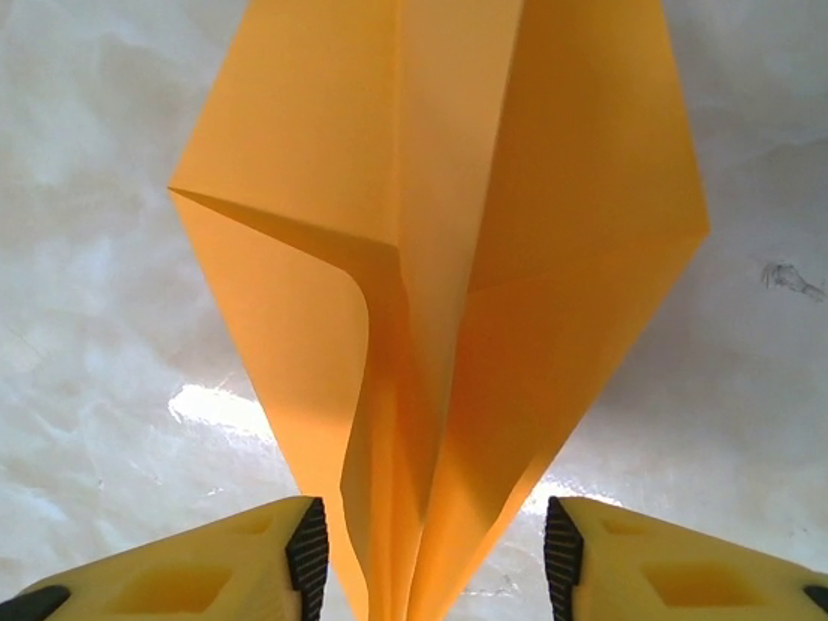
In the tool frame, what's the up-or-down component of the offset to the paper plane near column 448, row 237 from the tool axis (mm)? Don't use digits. Up thirty-four millimetres.
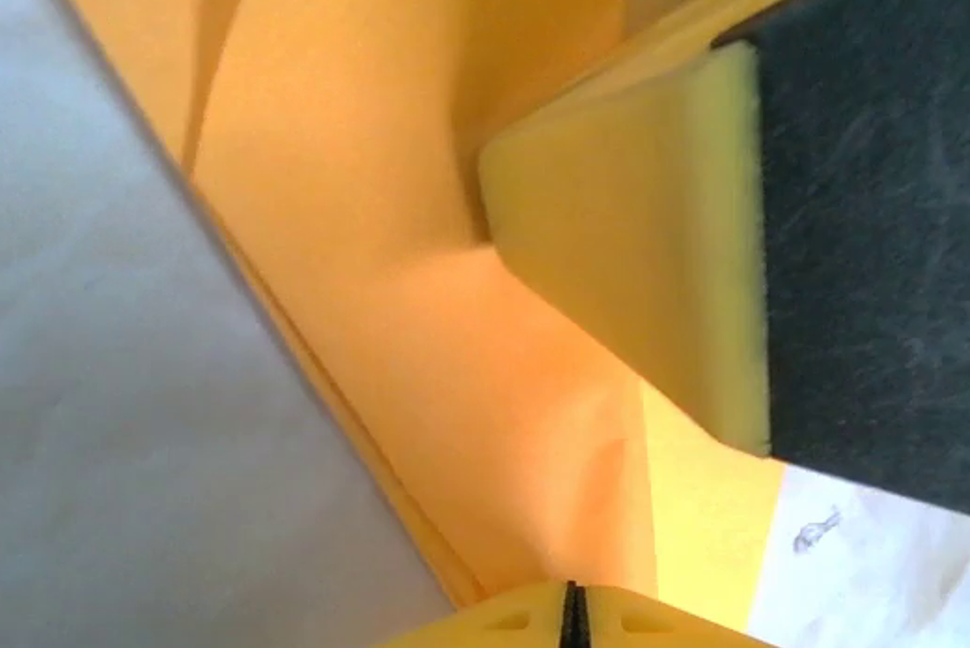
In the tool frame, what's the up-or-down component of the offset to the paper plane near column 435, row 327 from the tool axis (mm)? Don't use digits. Up thirty-six millimetres.
